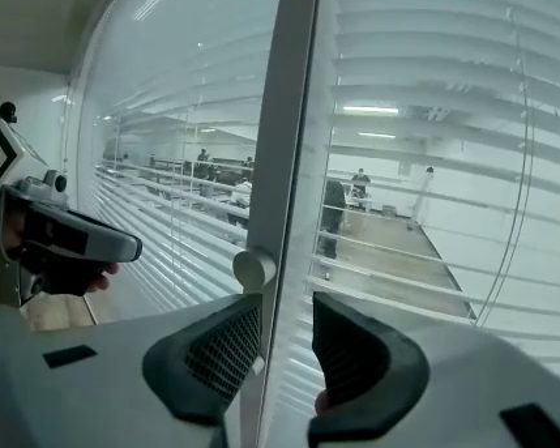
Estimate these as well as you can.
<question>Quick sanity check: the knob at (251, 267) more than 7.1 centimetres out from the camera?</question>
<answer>Yep</answer>
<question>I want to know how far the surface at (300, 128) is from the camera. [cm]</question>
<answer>Approx. 12.6 centimetres</answer>
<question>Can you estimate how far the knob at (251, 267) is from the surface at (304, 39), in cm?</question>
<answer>Approx. 17.5 centimetres</answer>
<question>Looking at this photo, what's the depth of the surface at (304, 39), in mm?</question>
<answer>Approx. 107 millimetres</answer>
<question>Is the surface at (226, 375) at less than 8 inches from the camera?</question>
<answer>Yep</answer>
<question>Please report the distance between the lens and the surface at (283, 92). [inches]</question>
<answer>Approx. 4.8 inches</answer>
